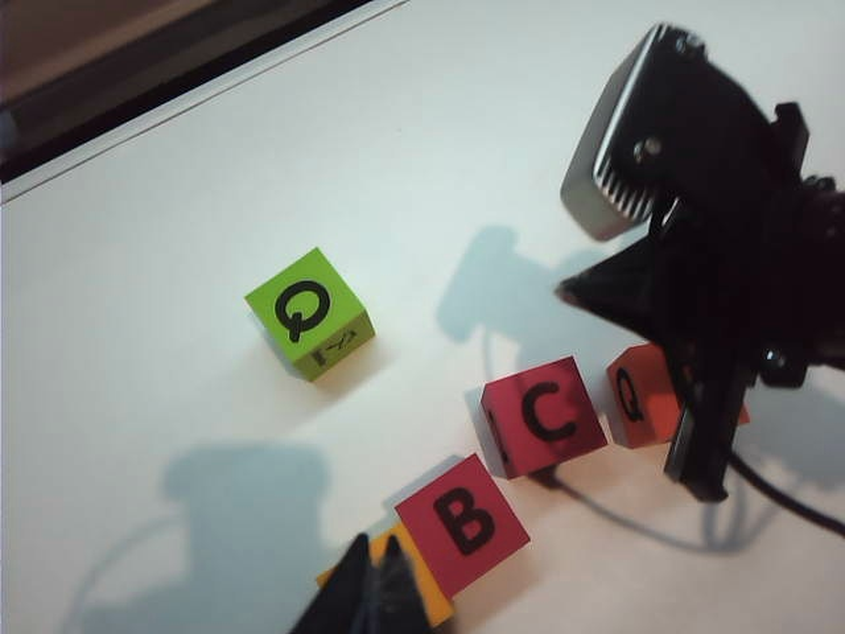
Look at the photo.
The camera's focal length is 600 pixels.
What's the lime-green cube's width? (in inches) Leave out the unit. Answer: 2
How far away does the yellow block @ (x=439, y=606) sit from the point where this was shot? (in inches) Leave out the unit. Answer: 12
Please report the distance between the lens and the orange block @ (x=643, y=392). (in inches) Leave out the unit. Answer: 13
